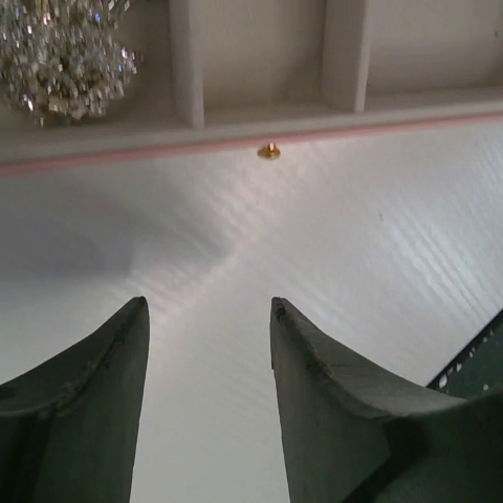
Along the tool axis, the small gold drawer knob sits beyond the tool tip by 5cm.
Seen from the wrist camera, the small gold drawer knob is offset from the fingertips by 2cm to the right.
